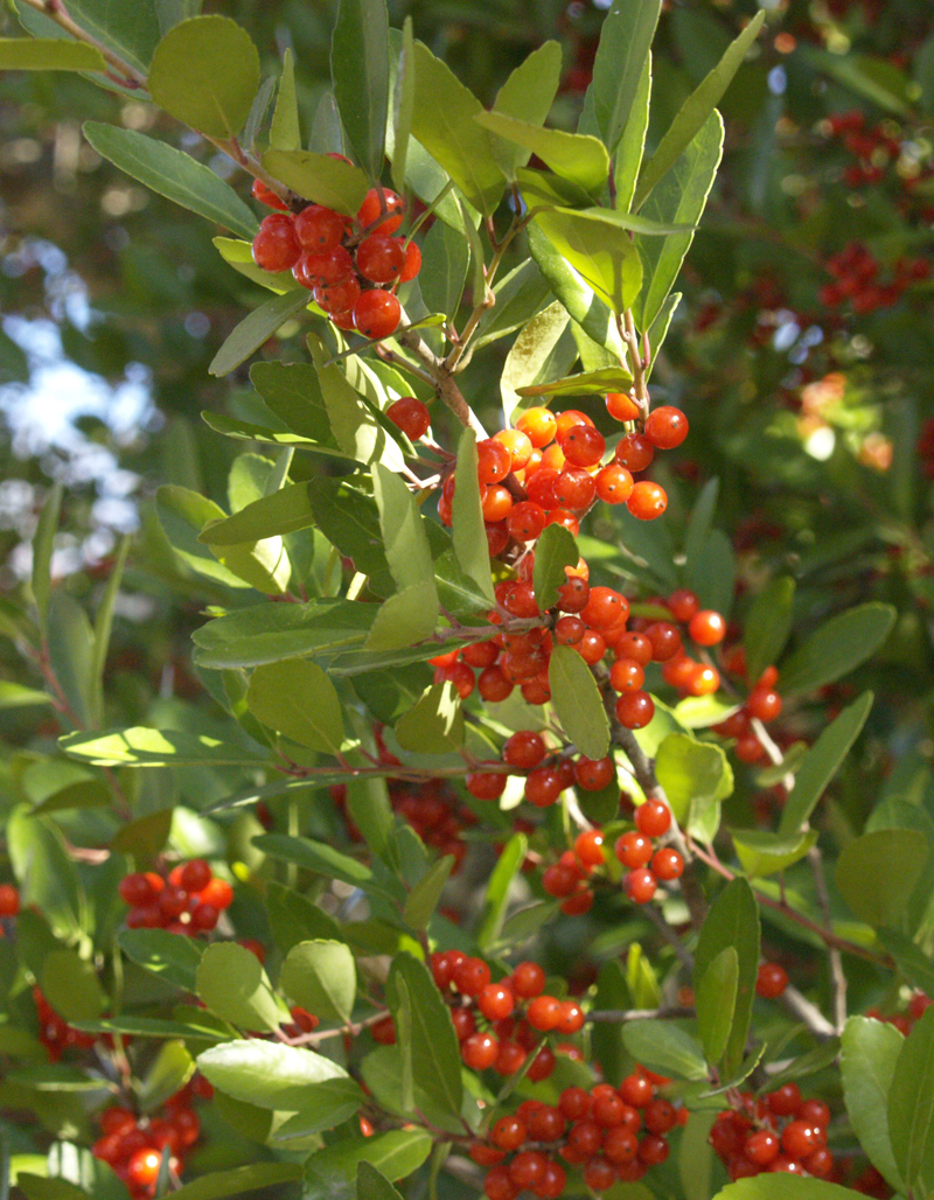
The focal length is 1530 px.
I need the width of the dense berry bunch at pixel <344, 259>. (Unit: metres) ~0.020 m.
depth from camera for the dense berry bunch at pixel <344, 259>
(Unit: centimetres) ~19.0 cm.
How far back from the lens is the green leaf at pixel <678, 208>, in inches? ~8.1 in.
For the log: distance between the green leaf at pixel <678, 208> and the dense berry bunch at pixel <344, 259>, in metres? ~0.047 m.
